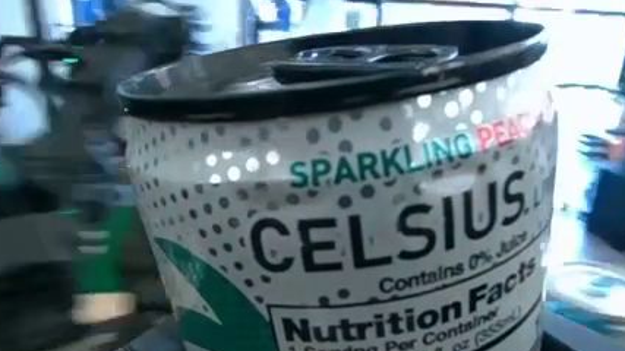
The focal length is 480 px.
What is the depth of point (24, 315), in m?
0.264
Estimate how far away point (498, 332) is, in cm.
6.4
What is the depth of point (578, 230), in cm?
338.7
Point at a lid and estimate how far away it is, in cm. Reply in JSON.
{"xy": [243, 76], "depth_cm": 8.7}
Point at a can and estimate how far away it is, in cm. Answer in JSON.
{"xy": [344, 154], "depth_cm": 4.9}
